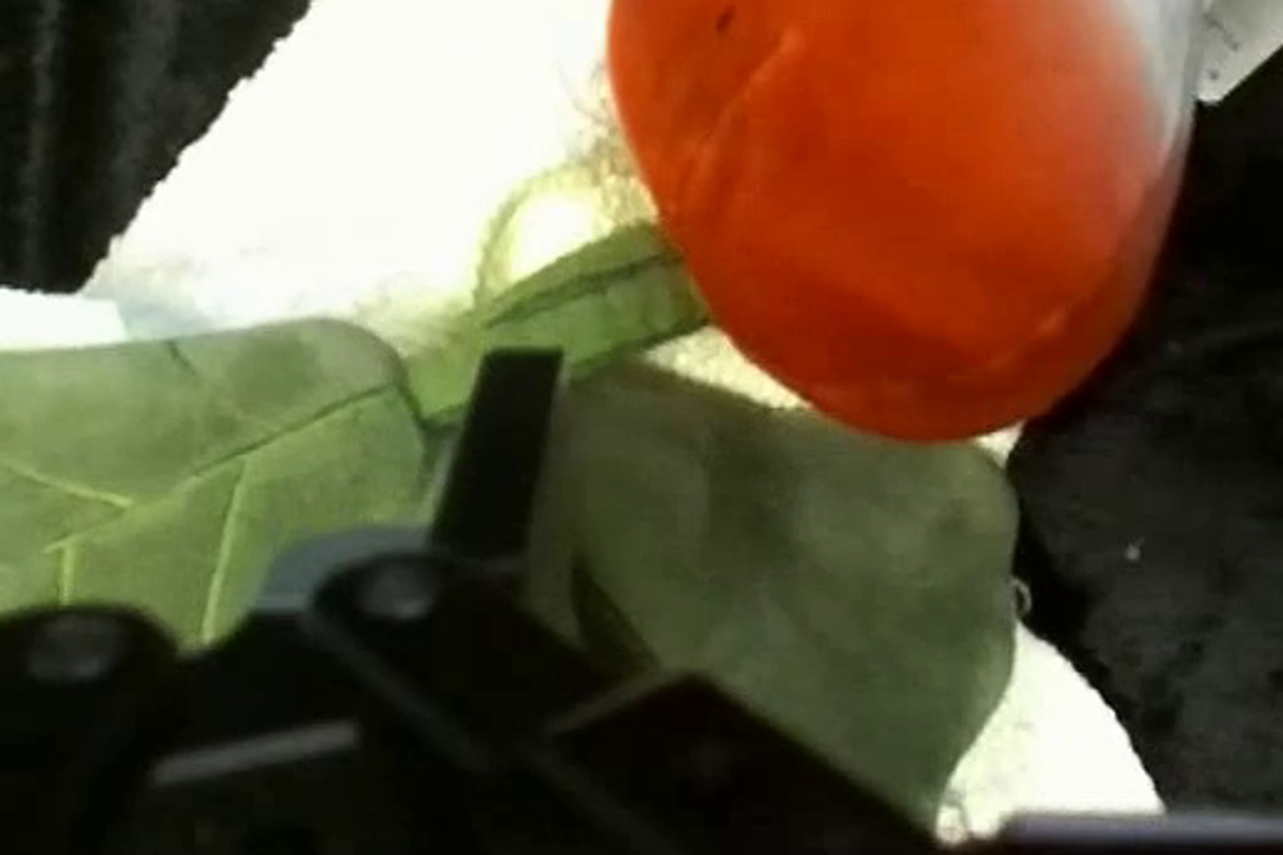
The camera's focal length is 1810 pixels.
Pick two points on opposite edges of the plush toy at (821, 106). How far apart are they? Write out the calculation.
Real span ≈ 7.1 cm
Opposite edges: (611, 71), (1179, 166)
Span in pixels = √((1179 - 611)² + (166 - 71)²) = 576 px
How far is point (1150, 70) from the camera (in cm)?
20.7
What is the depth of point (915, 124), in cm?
19.6
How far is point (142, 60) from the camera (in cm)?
31.3
